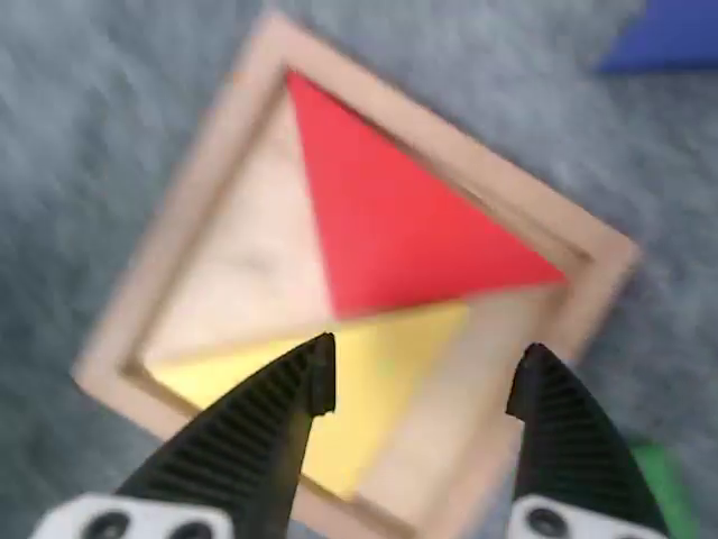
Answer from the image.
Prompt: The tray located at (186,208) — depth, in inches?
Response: It's about 6 in away.

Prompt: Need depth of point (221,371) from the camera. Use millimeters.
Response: I'd estimate 157 mm.

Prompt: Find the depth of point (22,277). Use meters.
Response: 0.16 m from the camera.

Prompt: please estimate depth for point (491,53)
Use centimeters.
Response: About 15 cm.

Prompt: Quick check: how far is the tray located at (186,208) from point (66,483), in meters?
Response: 0.10 m

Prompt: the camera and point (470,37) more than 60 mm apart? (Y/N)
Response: Y

